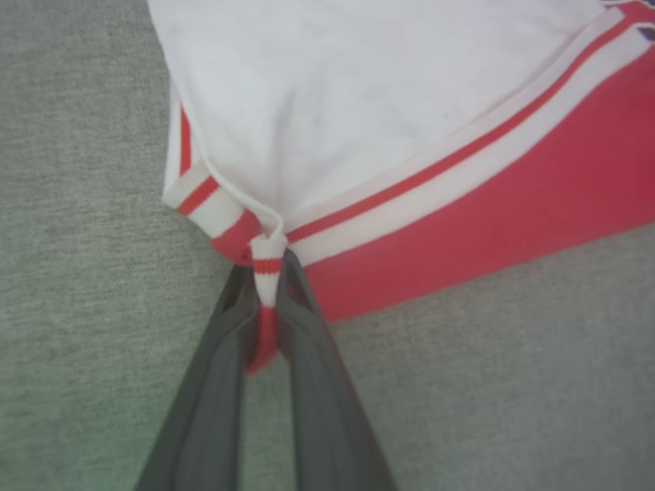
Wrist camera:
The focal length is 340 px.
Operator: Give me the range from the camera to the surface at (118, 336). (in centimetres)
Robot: Maybe 9.0 cm.
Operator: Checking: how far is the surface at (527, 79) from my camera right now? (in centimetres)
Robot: About 11.5 cm.
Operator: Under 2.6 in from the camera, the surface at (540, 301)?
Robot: No
